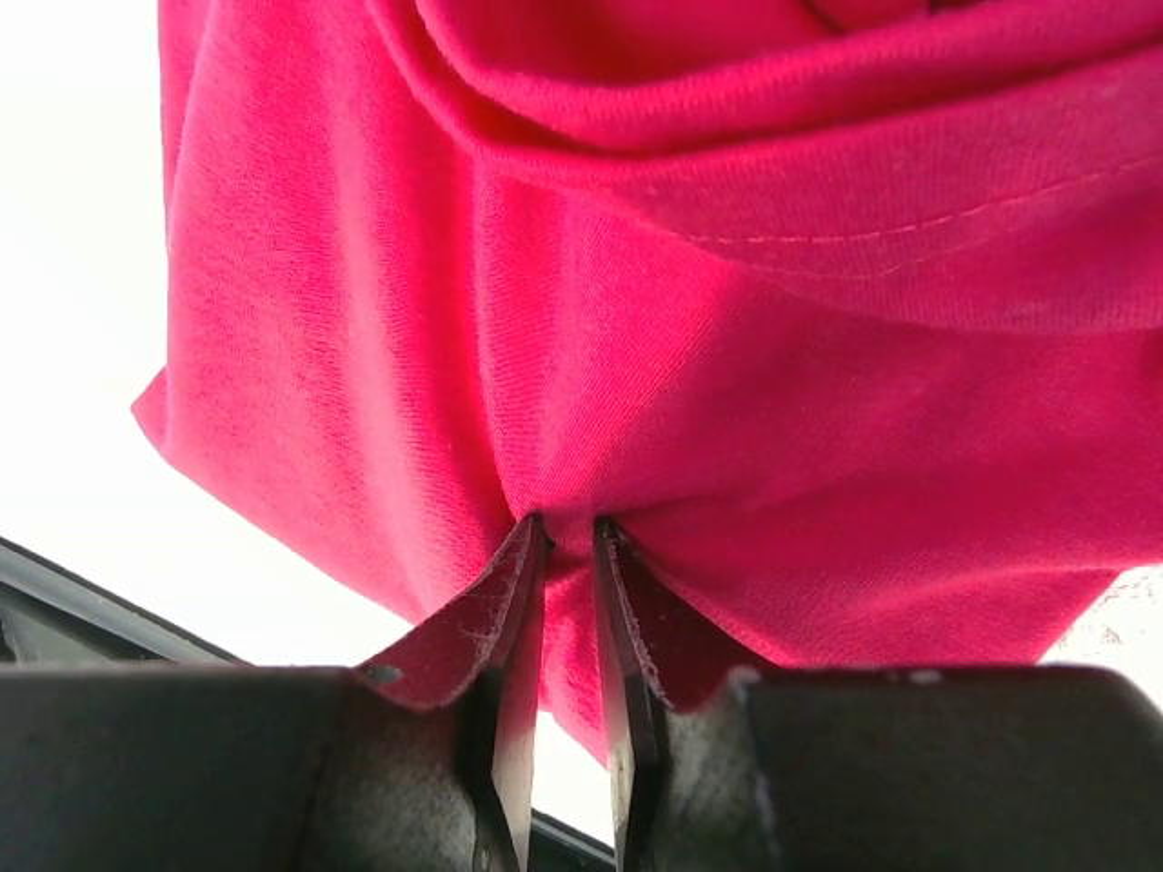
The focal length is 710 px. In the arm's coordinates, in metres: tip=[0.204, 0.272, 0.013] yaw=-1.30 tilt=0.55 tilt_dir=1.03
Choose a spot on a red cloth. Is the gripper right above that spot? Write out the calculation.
Red cloth: pixel (773, 286)
Spot straight below the gripper: (569, 537)
Error right in the picture ≈ 0.037 m
Error up in the picture ≈ 0.058 m
Picture right, in the arm's axes = (cos(yaw), sin(yaw)) = (cos(-1.30), sin(-1.30)) = (0.267, -0.964)
Picture up, in the arm's axes = (-sin(yaw), cos(yaw)) = (0.964, 0.267)
Move = error right × picture right + error up × picture up = 0.037 × (0.267, -0.964) + 0.058 × (0.964, 0.267) = (0.066, -0.020) m
Goal = tip + move = (0.204, 0.272) + (0.066, -0.020) = (0.270, 0.252) m
Distance to move = √(0.066² + (-0.020)²) = 0.069 m
Lined up (within 0.02 m)? 0.069 ≥ 0.02, so no
